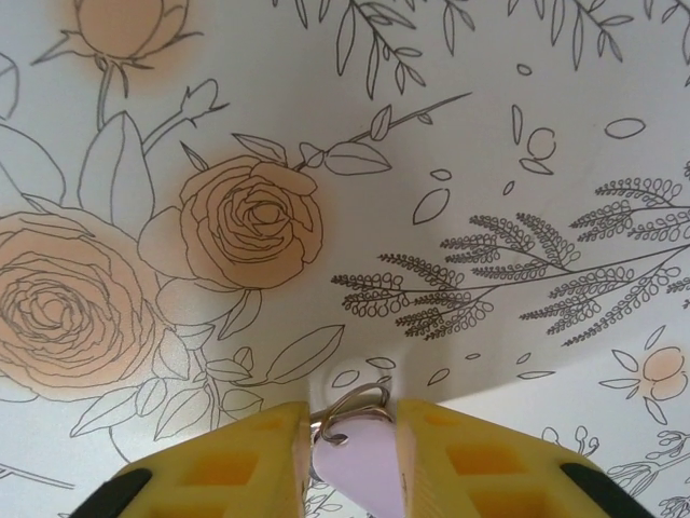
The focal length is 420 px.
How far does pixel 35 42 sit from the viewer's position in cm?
6.4

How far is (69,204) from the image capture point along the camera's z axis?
7.4 cm

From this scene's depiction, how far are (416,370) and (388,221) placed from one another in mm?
36

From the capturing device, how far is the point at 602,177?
8.3 centimetres

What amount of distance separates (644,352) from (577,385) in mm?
18

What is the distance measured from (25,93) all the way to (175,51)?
0.025 metres

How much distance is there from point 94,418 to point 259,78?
79 millimetres

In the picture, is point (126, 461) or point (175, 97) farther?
point (126, 461)

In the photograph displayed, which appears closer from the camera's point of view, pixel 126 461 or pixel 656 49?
pixel 656 49

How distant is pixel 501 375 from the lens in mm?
98

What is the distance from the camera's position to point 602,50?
0.074 metres

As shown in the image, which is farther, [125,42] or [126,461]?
[126,461]

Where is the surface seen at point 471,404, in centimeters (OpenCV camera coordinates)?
(3.0, 3.5, 10.0)

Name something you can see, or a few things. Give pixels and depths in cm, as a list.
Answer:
- lilac key tag [356,459]: 10.3 cm

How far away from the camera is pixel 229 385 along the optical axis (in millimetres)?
91

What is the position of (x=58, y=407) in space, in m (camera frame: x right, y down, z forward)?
(-0.062, 0.032, 0.088)

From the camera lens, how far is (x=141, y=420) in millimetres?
92

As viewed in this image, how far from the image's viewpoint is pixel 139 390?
0.089 metres
